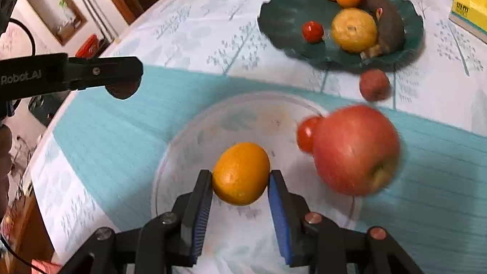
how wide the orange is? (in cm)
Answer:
Approximately 2.9 cm.
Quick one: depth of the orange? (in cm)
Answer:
Approximately 10.3 cm.
